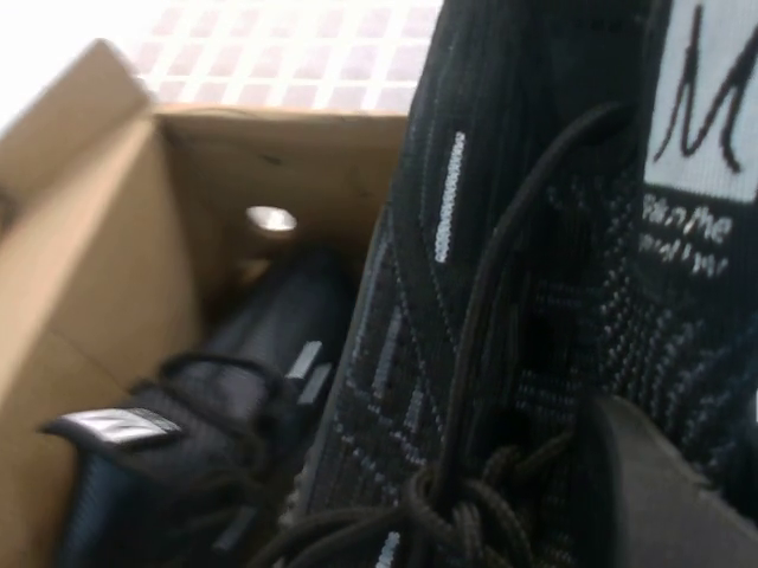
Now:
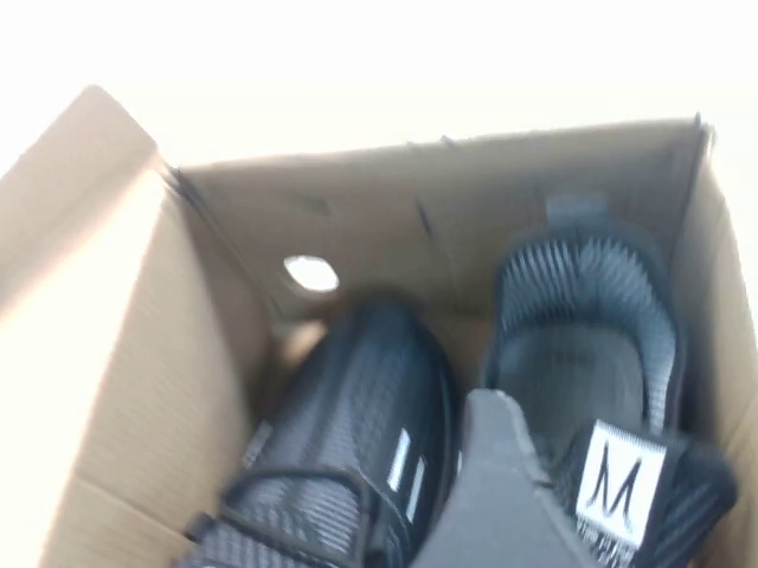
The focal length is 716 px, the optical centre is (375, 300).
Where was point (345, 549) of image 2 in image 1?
[245, 415]
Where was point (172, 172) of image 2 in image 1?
[158, 117]
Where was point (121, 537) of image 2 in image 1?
[80, 384]
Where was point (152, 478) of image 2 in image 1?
[111, 349]
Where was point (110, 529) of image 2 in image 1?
[72, 375]
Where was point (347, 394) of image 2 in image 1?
[275, 309]
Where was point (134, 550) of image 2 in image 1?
[89, 397]
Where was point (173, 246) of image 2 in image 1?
[153, 175]
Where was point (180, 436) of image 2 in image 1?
[140, 324]
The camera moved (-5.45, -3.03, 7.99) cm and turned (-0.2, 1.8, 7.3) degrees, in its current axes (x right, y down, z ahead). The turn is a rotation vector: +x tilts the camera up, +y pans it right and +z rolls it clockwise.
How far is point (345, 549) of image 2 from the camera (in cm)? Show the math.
Match in image 1: (245, 415)
Lens distortion: small
Without the rotation = (245, 415) rotated by (0.2, -1.8, -7.3) degrees = (237, 430)
Shift in y = 430 − 549 = -119 px
Pixels from centre = 430 − 300 = 130 px
Depth = (focal length × move down − pixels from centre × move ahead) / shift = (716 × (-3.03) − 130 × 7.99) / (-119) = (-2169.48 − 1038.7) / (-119) = -3208.18 / (-119) = 27.0 cm
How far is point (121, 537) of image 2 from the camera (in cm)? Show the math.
Match in image 1: (80, 384)
Lens distortion: small
Without the rotation = (80, 384) rotated by (0.2, -1.8, -7.3) degrees = (67, 421)
Shift in y = 421 − 537 = -116 px
Pixels from centre = 421 − 300 = 121 px
Depth = (focal length × move down − pixels from centre × move ahead) / shift = (716 × (-3.03) − 121 × 7.99) / (-116) = (-2169.48 − 966.79) / (-116) = -3136.27 / (-116) = 27.0 cm
